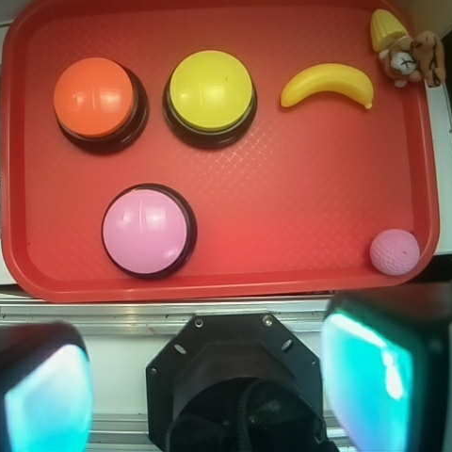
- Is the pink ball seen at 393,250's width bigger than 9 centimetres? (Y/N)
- N
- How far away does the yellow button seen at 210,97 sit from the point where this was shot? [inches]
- About 10.3 inches.
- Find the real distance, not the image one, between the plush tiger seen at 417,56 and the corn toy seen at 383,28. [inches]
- About 1.8 inches apart.
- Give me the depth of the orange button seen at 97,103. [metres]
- Close to 0.264 metres.
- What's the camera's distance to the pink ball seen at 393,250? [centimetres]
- 26.6 centimetres from the camera.
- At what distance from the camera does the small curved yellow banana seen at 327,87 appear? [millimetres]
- The depth is 281 millimetres.
